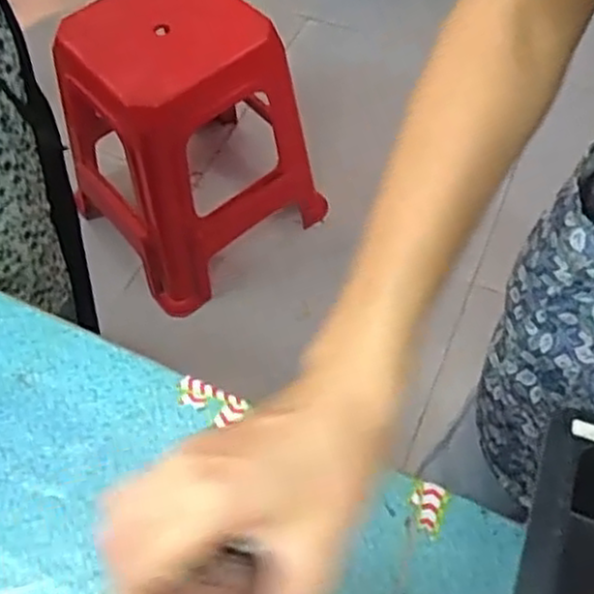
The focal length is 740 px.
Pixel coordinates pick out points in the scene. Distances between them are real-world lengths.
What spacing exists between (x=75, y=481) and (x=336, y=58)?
1419mm

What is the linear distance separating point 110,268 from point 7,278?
0.804 meters

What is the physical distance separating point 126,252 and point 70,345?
85.3cm

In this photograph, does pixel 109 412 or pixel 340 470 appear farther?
pixel 109 412

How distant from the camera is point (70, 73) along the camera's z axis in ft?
3.534

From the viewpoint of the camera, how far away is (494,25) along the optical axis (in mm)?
349

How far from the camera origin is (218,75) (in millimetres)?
1040

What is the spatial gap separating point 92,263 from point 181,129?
47.3cm

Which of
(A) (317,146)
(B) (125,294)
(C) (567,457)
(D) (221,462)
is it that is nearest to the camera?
(D) (221,462)

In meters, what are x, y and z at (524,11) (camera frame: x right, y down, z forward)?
(0.107, -0.135, 0.345)

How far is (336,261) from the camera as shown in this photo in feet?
4.783

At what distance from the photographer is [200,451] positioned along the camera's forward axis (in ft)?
0.980

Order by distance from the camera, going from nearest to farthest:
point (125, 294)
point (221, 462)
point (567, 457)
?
point (221, 462) < point (567, 457) < point (125, 294)

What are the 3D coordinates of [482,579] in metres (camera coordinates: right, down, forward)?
(0.107, 0.163, 0.468)

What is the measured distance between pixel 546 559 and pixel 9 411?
35.2cm

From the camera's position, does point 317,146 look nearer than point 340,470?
No

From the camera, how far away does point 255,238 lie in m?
1.386

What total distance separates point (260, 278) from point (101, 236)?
1.052 ft

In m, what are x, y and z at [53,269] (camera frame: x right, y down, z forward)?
(-0.230, -0.026, 0.682)

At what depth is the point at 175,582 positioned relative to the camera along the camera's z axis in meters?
0.287

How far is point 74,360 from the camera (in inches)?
21.25

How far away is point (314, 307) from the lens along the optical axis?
133.3cm

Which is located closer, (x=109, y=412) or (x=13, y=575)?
(x=13, y=575)
